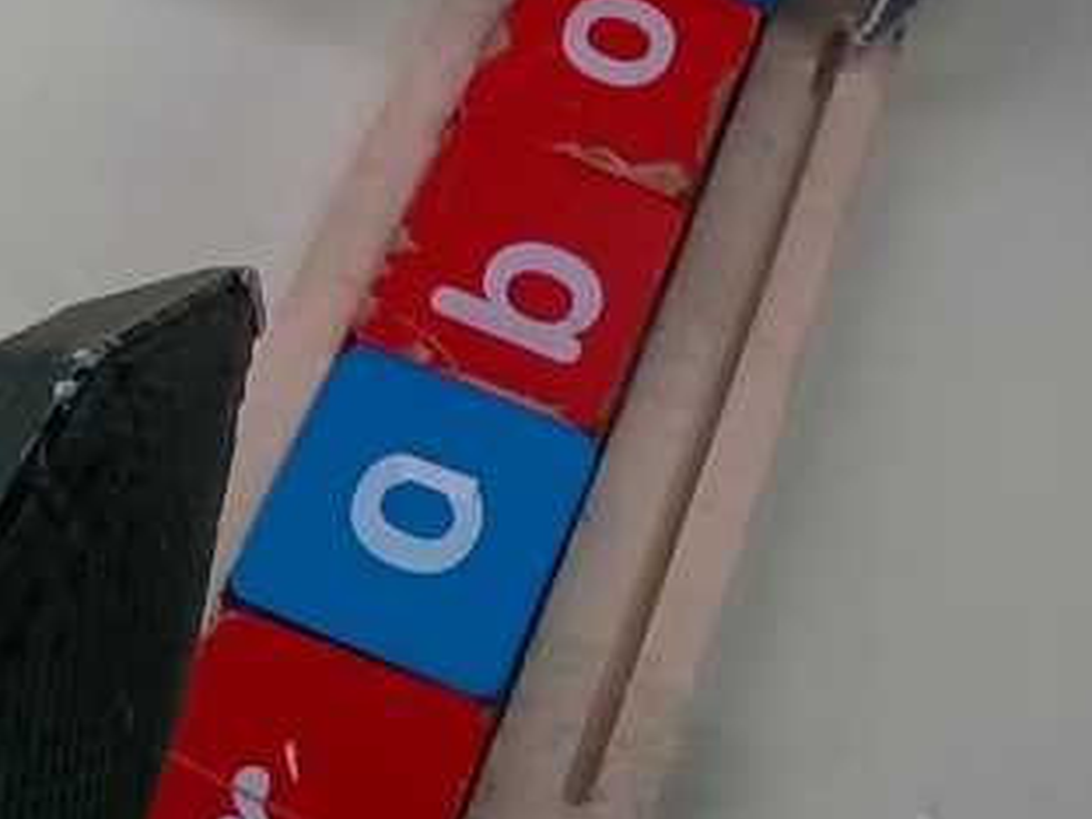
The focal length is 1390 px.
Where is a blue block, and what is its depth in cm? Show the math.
Position in the image: (418, 512)
Endpoints: (286, 467), (549, 572)
Apparent size = √((549 - 286)² + (572 - 467)²) = 283 px
Physical size ≈ 3.1 cm
Depth = focal length · physical size / apparent size = 1390 · 3.1 / 283 = 15.2 cm
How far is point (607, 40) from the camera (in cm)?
17.9
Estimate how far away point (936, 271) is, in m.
0.181
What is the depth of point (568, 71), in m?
0.177
